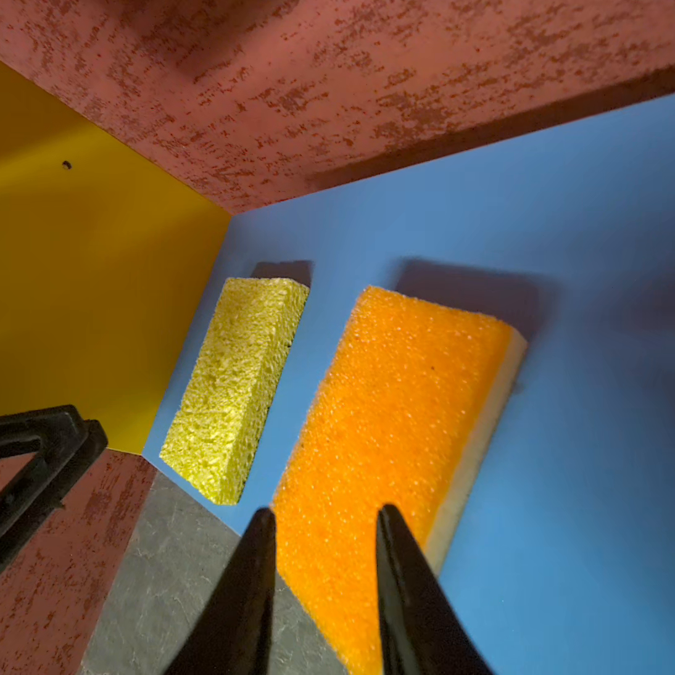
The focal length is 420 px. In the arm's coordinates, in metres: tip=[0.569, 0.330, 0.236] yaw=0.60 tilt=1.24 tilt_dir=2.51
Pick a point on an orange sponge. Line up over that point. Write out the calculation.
Orange sponge: pixel (402, 419)
Going straight down, the gripper lands at: (471, 562)
Error right in the image ≈ -0.006 m
Error up in the image ≈ 0.041 m
Image right, in the arm's axes = (cos(yaw), sin(yaw)) = (cos(0.60), sin(0.60)) = (0.825, 0.565)
Image up, in the arm's axes = (-sin(yaw), cos(yaw)) = (-0.565, 0.825)
Move = error right · image right + error up · image up = -0.006 · (0.825, 0.565) + 0.041 · (-0.565, 0.825) = (-0.028, 0.030) m
Target = tip + move = (0.569, 0.330) + (-0.028, 0.030) = (0.541, 0.360) m
Length of the move = √((-0.028)² + 0.030²) = 0.041 m
Lined up to begin with (within 0.02 m)? 0.041 ≥ 0.02, so no
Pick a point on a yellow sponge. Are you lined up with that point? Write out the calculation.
Yellow sponge: pixel (213, 437)
Going straight down, the gripper lands at: (471, 562)
Error right in the image ≈ -0.135 m
Error up in the image ≈ 0.065 m
Image right, in the arm's axes = (cos(yaw), sin(yaw)) = (cos(0.60), sin(0.60)) = (0.825, 0.565)
Image up, in the arm's axes = (-sin(yaw), cos(yaw)) = (-0.565, 0.825)
Move = error right · image right + error up · image up = -0.135 · (0.825, 0.565) + 0.065 · (-0.565, 0.825) = (-0.148, -0.023) m
Target = tip + move = (0.569, 0.330) + (-0.148, -0.023) = (0.421, 0.307) m
Length of the move = √((-0.148)² + (-0.023)²) = 0.150 m
Lined up (within 0.02 m)? 0.150 ≥ 0.02, so no
